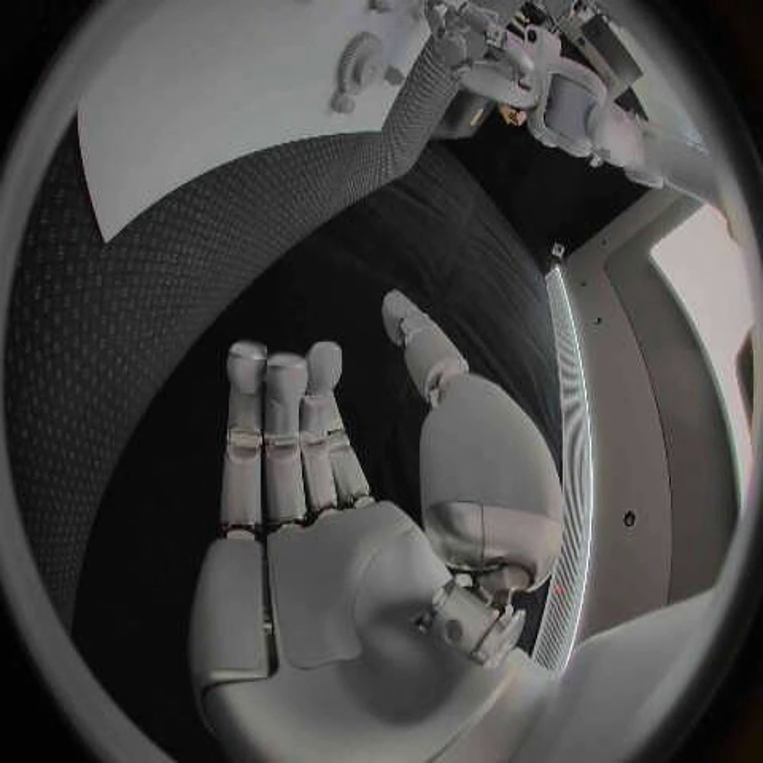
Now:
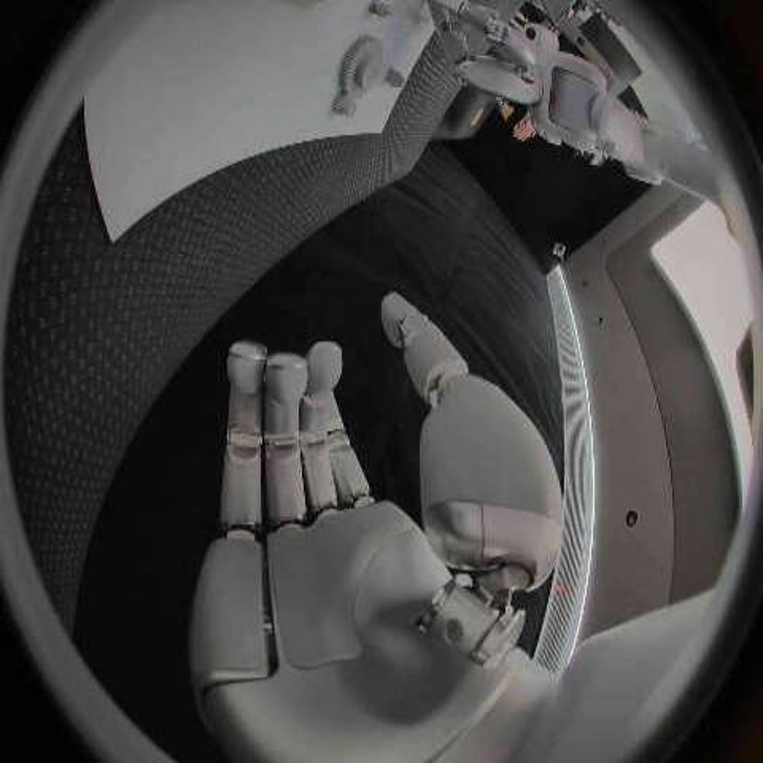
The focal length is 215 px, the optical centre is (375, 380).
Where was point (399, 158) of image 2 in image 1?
[398, 157]
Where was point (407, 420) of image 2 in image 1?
[406, 420]
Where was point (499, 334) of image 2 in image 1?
[499, 334]
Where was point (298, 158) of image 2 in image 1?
[295, 156]
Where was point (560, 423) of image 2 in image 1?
[558, 424]
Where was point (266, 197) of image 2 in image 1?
[263, 196]
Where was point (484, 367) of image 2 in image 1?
[483, 367]
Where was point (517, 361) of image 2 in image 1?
[516, 361]
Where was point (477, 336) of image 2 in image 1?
[476, 336]
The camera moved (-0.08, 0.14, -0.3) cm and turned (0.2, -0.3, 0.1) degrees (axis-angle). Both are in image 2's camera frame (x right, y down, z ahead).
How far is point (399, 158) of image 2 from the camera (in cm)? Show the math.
Same point in image 1: (398, 157)
Lens distortion: small
Corrected for the turn = (398, 157) rotated by (-0.2, 0.3, -0.1) degrees = (399, 158)
Parallax in x = 399 - 399 = 0 px, too small to triangulate
Depth by eye ~ 44.8 cm
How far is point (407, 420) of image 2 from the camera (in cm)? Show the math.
Same point in image 1: (406, 420)
Lens distortion: too large to triangulate
Depth by eye ~ 65.7 cm
